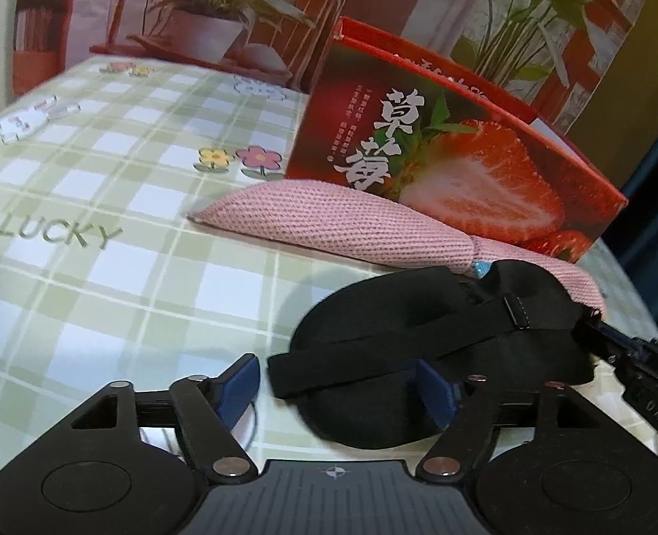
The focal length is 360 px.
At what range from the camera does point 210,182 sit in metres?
0.237

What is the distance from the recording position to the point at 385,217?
0.750 ft

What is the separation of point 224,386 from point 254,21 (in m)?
0.569

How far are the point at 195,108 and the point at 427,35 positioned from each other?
39.1cm

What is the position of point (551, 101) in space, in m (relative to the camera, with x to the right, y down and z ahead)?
(0.404, -0.305, 0.508)

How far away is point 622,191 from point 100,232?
95.0 cm

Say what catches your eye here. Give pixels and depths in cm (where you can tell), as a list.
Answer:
- pink knitted cushion [343, 222]: 21.7 cm
- black sleep mask [439, 336]
- tablecloth [81, 241]: 16.4 cm

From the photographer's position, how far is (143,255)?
0.175 m

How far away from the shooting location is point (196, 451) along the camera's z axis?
63mm

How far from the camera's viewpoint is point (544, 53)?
0.448 meters

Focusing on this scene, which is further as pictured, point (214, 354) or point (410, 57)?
point (410, 57)

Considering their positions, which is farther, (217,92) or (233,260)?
(217,92)

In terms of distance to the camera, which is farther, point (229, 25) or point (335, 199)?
point (229, 25)

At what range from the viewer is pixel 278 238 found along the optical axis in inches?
8.29

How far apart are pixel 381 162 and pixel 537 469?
0.217 metres

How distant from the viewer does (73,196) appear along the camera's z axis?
182 millimetres

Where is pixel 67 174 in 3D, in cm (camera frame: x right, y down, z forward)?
(-18.1, -6.4, 19.2)

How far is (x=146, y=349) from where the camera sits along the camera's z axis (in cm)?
14.1
